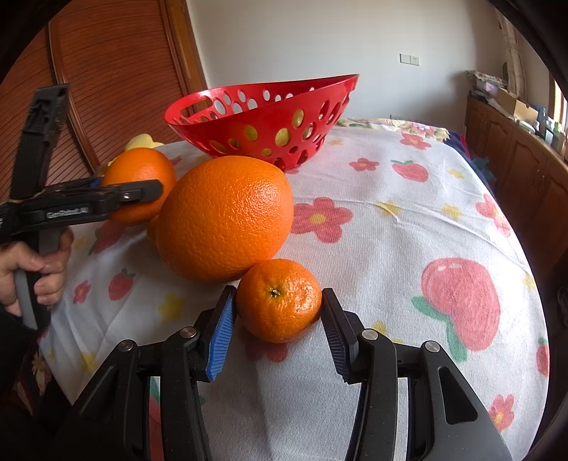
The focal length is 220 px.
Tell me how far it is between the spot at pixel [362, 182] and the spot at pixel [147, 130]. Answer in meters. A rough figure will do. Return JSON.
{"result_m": 1.06}

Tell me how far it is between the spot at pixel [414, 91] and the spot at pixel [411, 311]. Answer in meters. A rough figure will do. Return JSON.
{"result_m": 2.05}

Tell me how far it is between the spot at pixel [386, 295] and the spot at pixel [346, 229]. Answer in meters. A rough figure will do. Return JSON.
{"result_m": 0.06}

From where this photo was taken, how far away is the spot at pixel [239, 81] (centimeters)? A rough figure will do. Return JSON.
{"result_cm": 174}

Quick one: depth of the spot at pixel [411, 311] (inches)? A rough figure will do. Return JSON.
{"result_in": 4}

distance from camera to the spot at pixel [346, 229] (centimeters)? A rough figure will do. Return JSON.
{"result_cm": 17}

